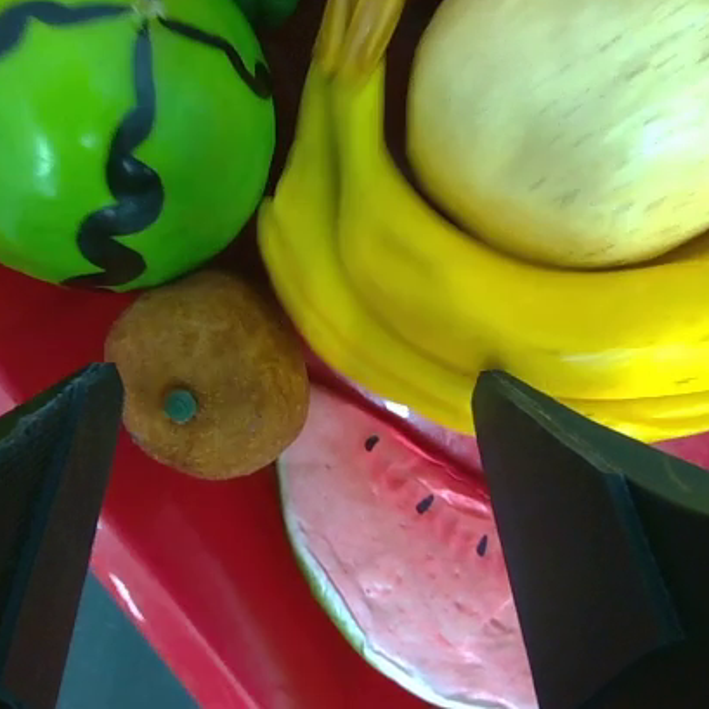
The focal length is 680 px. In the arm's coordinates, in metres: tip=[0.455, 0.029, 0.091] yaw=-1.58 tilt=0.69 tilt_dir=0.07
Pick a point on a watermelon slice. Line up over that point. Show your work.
Watermelon slice: pixel (404, 572)
Where the gripper would land: (303, 352)
Offset right in the picture ≈ 0.030 m
Offset up in the picture ≈ -0.072 m
Picture right, in the arm's axes = (cos(yaw), sin(yaw)) = (cos(-1.58), sin(-1.58)) = (-0.009, -1.000)
Picture up, in the arm's axes = (-sin(yaw), cos(yaw)) = (1.000, -0.009)
Move = offset right × picture right + offset up × picture up = 0.030 × (-0.009, -1.000) + (-0.072) × (1.000, -0.009) = (-0.072, -0.029) m
Target = tip + move = (0.455, 0.029) + (-0.072, -0.029) = (0.383, 0.000) m
Distance to move = √((-0.072)² + (-0.029)²) = 0.078 m
Already lined up (within 0.02 m)? 0.078 ≥ 0.02, so no
